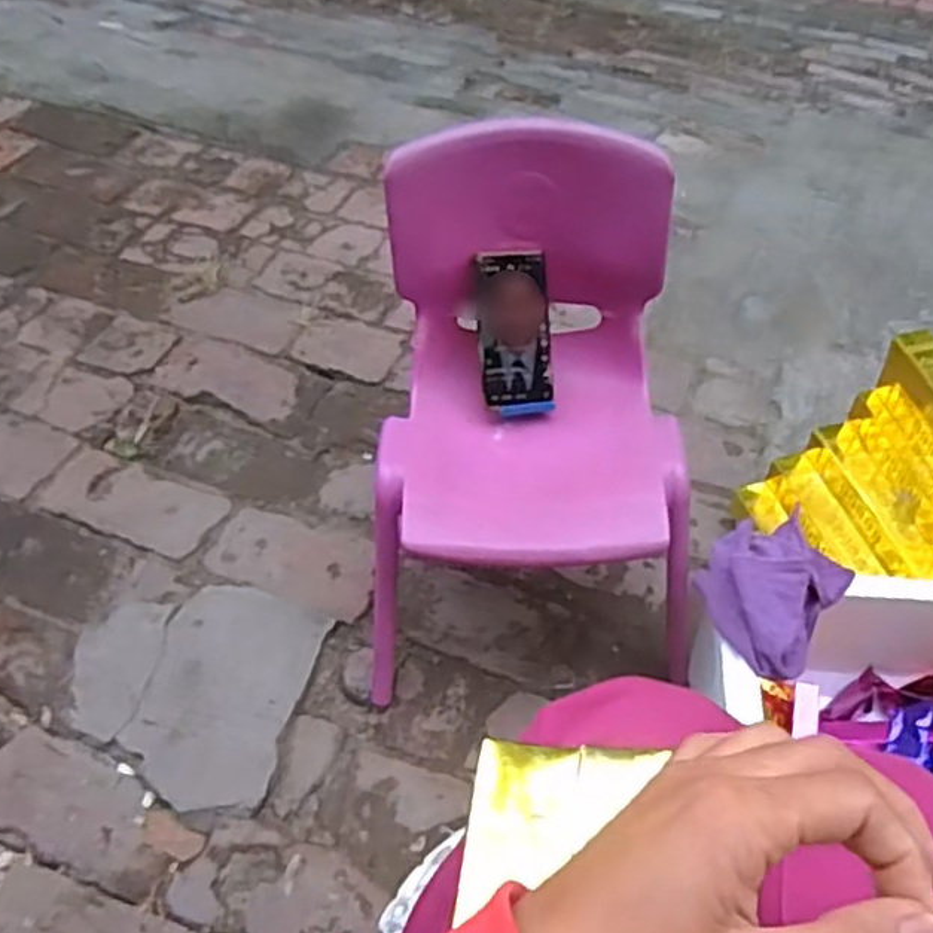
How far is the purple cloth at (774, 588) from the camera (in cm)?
79.6
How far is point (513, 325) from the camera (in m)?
0.913
